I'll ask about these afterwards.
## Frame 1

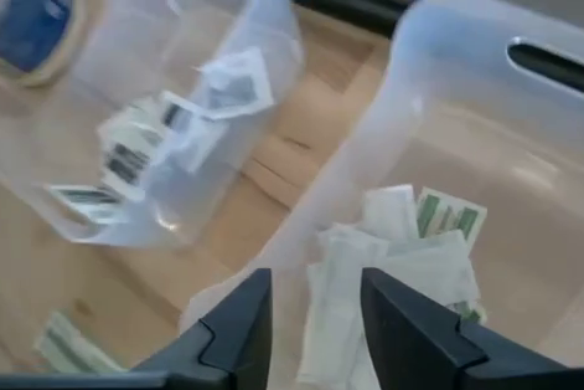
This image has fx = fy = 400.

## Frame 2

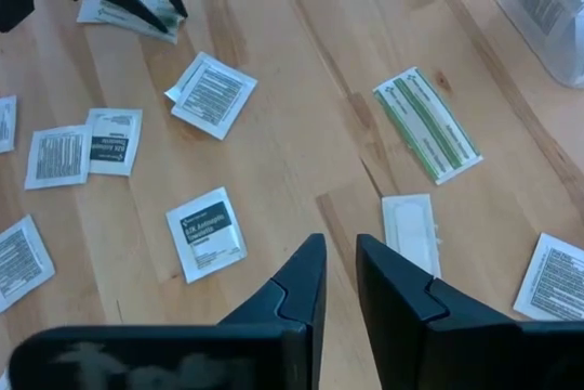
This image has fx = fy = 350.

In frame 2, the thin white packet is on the left.
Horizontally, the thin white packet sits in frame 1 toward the right.
